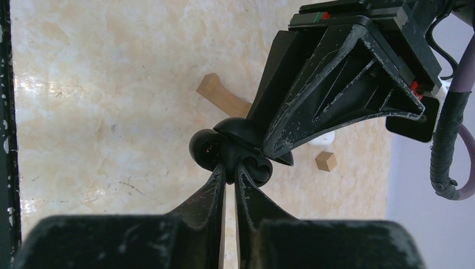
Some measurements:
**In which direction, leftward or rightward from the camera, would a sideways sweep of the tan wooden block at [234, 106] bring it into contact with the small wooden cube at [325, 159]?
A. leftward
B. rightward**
B

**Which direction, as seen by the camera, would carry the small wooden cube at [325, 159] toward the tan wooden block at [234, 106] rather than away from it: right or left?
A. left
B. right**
A

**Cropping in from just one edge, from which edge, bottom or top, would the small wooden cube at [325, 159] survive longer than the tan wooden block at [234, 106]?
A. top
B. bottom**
A

